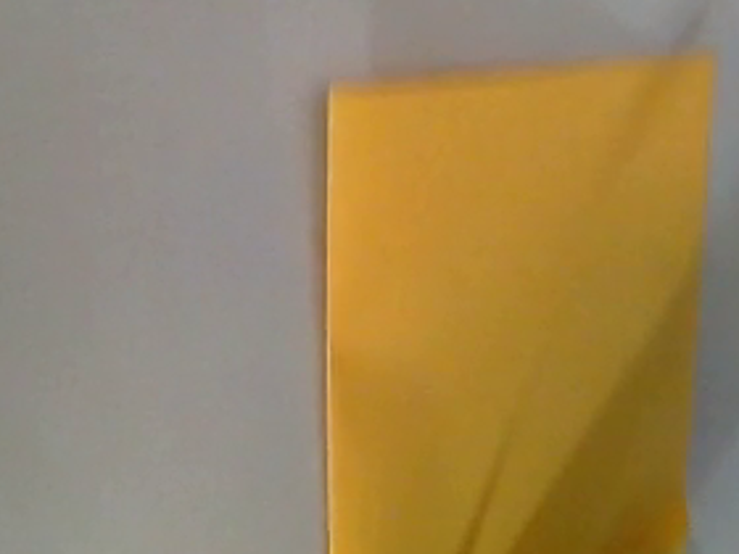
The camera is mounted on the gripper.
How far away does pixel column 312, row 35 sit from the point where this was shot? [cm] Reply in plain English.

Relative to the camera, pixel column 312, row 35 sits at a depth of 14.6 cm.

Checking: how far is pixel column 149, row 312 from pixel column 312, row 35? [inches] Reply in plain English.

The real-world distance between pixel column 149, row 312 and pixel column 312, row 35 is approximately 1.8 in.

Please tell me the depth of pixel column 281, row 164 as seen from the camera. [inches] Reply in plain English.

The camera sees pixel column 281, row 164 at a depth of 5.8 in.

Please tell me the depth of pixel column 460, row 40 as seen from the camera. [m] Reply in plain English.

The z-distance from the camera to pixel column 460, row 40 is 0.164 m.

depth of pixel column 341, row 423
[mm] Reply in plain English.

The distance from the camera to pixel column 341, row 423 is 164 mm.

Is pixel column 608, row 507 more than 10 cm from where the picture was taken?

Yes

